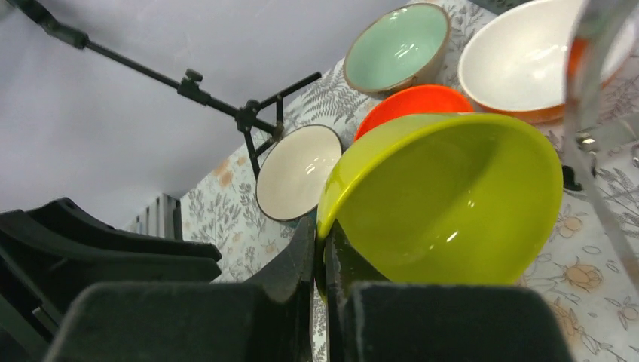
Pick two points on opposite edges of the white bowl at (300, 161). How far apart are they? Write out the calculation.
True size ≈ 11.1 cm
Edge pixels: (273, 218), (318, 125)
Size in the image = √((318 - 273)² + (218 - 125)²) = 103 px
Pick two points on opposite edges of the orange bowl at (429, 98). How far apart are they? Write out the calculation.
True size ≈ 9.4 cm
Edge pixels: (364, 118), (462, 94)
Size in the image = √((462 - 364)² + (118 - 94)²) = 101 px
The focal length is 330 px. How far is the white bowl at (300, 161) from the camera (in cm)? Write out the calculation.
Depth = focal length · true size / size in the image = 330 · 11.1 / 103 = 35.6 cm
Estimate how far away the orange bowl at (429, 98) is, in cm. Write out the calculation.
Depth = focal length · true size / size in the image = 330 · 9.4 / 101 = 30.7 cm
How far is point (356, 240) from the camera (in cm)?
17.4
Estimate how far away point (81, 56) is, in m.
0.418
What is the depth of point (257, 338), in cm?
3.3
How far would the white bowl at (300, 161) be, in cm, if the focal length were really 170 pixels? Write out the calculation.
Depth = focal length · true size / size in the image = 170 · 11.1 / 103 = 18.3 cm
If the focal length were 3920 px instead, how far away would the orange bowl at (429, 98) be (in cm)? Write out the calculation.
Depth = focal length · true size / size in the image = 3920 · 9.4 / 101 = 364.8 cm
